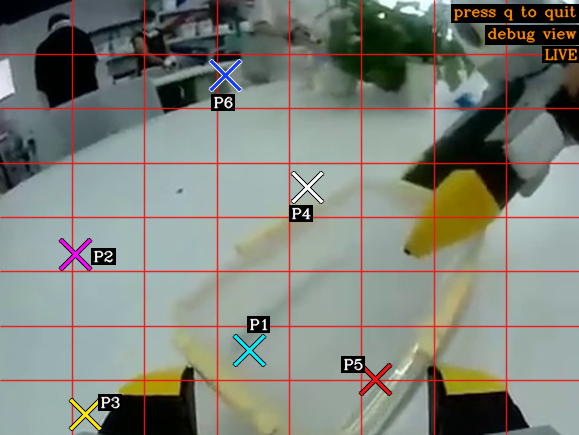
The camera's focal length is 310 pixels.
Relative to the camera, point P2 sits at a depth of 303 millimetres.
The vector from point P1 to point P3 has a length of 135 millimetres.
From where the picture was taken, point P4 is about 362 millimetres away.
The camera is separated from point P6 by 2762 millimetres.
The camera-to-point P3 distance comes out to 143 millimetres.
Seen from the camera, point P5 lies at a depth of 159 millimetres.
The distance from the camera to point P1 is 187 millimetres.
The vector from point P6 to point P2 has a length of 2884 millimetres.
